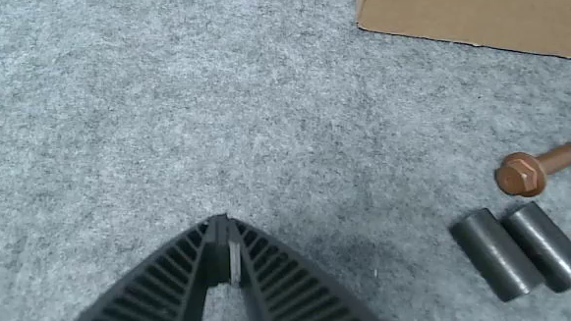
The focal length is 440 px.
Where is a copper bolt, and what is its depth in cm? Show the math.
Location: (522, 174)
Edges: (532, 156), (539, 193)
Size in pixels = √((539 - 532)² + (193 - 156)²) = 38 px
True size ≈ 1.6 cm
Distance = focal length · true size / size in pixels = 440 · 1.6 / 38 = 18.5 cm
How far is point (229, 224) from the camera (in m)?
0.13
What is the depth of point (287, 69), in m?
0.23
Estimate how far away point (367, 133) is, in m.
0.22
